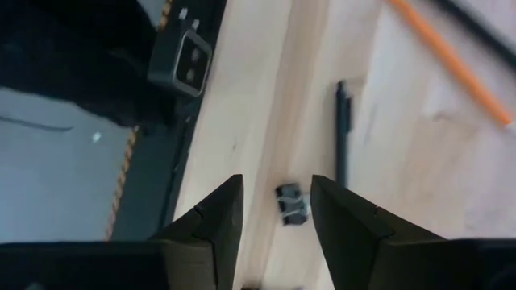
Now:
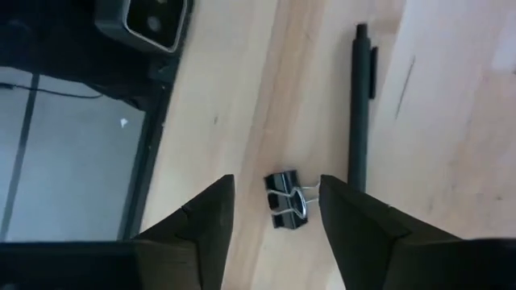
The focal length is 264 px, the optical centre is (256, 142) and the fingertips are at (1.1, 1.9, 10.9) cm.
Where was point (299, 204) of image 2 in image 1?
[301, 206]
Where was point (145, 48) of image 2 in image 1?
[178, 94]
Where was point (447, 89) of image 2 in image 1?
[397, 126]
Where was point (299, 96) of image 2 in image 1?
[298, 129]
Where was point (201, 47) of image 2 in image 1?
[220, 89]
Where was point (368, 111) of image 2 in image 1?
[346, 140]
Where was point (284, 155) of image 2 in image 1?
[288, 171]
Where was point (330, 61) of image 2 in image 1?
[320, 105]
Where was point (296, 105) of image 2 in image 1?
[296, 135]
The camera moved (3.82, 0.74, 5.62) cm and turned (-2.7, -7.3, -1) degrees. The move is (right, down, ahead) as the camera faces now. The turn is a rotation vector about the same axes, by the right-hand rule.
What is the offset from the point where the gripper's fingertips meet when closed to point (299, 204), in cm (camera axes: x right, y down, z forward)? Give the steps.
Same point in image 1: (301, 206)
Lens distortion: small
Without the rotation = (301, 206) rotated by (2.7, 7.3, 1) degrees = (335, 196)
Shift in x = 335 - 299 = 36 px
Pixels from centre = 335 - 256 = 79 px
Depth = (focal length * move right - pixels from centre * move ahead) / shift = (264 * 3.82 - 79 * 5.62) / 36 = (1008.48 - 443.98) / 36 = 564.5 / 36 = 15.7 cm
Right of the camera = (x - centre x) * depth / focal length = (299 - 256) * 15.7 / 264 = 2.6 cm
Down from the camera = (y - centre y) * depth / focal length = (204 - 142) * 15.7 / 264 = 3.7 cm
Offset = (right, down, depth) - fingertips = (2.6, 3.7, 15.7) - (1.1, 1.9, 10.9) = (1.5, 1.8, 4.8) cm
Between the fingers? no
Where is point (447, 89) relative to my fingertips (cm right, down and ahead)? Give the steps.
Same point in image 1: (397, 126)
Lens distortion: small
Without the rotation = (397, 126) rotated by (2.7, 7.3, 1) degrees = (445, 115)
Shift in y = 115 - 89 = 26 px
Pixels from centre = 115 - 142 = -27 px
Depth = (focal length * move down - pixels from centre * move ahead) / shift = (264 * 0.74 - (-27) * 5.62) / 26 = (195.36 - (-151.74)) / 26 = 347.1 / 26 = 13.4 cm
Right of the camera ~ 9.9 cm
Down from the camera ~ -2.7 cm
Offset = (right, down, depth) - fingertips = (9.9, -2.7, 13.4) - (1.1, 1.9, 10.9) = (8.8, -4.6, 2.5) cm
Between the fingers? no
